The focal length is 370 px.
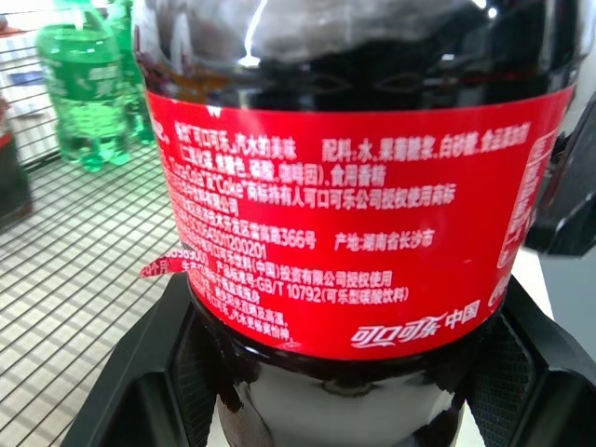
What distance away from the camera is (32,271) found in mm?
261

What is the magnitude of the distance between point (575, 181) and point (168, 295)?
7.8 cm

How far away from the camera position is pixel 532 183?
5.1 centimetres

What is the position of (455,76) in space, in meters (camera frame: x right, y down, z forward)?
(0.017, -0.016, 0.039)

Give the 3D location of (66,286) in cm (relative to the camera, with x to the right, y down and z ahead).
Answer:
(-16.2, 4.3, 25.6)

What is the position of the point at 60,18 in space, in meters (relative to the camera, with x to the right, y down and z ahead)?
(-0.179, -0.157, 0.274)

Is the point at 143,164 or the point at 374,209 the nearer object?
the point at 374,209

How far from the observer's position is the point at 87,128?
31.4cm

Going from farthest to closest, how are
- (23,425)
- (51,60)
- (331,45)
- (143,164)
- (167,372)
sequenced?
1. (143,164)
2. (51,60)
3. (23,425)
4. (167,372)
5. (331,45)

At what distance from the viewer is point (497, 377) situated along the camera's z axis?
2.54 inches

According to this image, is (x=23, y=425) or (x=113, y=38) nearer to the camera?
(x=23, y=425)

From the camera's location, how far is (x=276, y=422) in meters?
0.062

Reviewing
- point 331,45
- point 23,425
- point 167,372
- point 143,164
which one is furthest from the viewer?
point 143,164

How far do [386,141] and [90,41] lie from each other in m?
0.324

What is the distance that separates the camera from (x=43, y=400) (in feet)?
0.653

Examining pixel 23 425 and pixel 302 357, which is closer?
pixel 302 357

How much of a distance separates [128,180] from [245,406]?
33.8 centimetres

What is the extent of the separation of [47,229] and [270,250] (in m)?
0.312

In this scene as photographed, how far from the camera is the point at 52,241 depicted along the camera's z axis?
285 millimetres

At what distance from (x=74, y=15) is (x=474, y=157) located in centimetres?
33.6

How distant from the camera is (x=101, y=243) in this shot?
11.47 inches

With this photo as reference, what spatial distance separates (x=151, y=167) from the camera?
0.378 m
